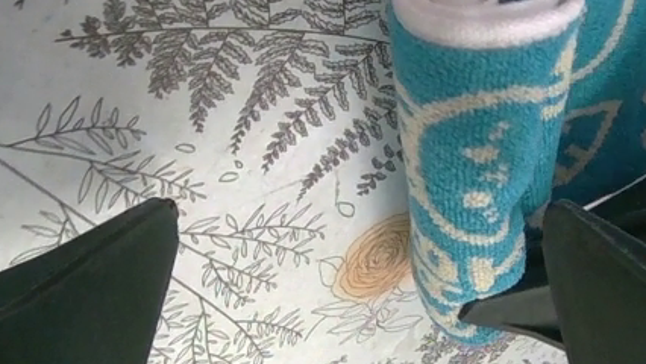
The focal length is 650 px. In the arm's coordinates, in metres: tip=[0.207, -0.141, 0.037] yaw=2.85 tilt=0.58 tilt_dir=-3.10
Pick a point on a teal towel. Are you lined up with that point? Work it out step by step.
Teal towel: at (605, 8)
Spot straight below the gripper: (290, 130)
Offset right in the image ≈ 0.099 m
Offset up in the image ≈ 0.013 m
Image right, in the arm's axes = (cos(yaw), sin(yaw)) = (cos(2.85), sin(2.85)) = (-0.958, 0.287)
Image up, in the arm's axes = (-sin(yaw), cos(yaw)) = (-0.287, -0.958)
Move = offset right × image right + offset up × image up = 0.099 × (-0.958, 0.287) + 0.013 × (-0.287, -0.958) = (-0.099, 0.016) m
New position = tip + move = (0.207, -0.141) + (-0.099, 0.016) = (0.108, -0.125) m
Length of the move = √((-0.099)² + 0.016²) = 0.100 m
Lined up (within 0.02 m)? 0.100 ≥ 0.02, so no
